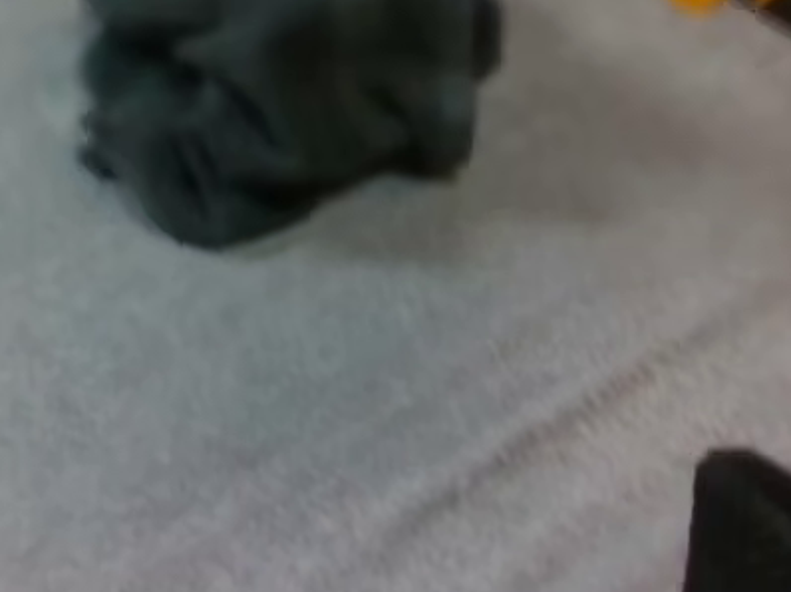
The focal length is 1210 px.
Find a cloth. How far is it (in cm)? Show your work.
Pixel: (275, 60)
Edge pixels: (94, 95), (497, 57)
Span in pixels = √((497 − 94)² + (95 − 57)²) = 405 px
Real span ≈ 20.0 cm
Distance from the camera = focal length × real span / span in pixels = 1210 × 20.0 / 405 = 59.8 cm
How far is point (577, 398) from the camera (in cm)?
45.5
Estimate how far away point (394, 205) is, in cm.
52.7
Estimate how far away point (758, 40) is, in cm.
65.0
